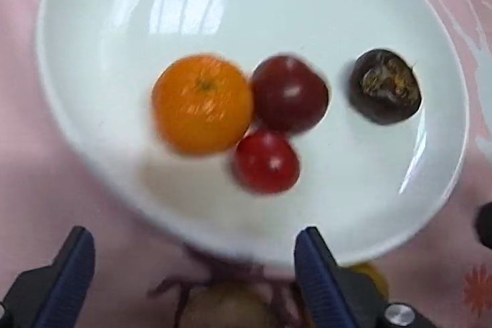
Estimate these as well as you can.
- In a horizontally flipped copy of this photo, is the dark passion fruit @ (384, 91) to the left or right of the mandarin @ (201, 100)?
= left
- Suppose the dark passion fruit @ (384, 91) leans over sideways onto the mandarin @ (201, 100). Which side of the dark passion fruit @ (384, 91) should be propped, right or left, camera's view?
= left
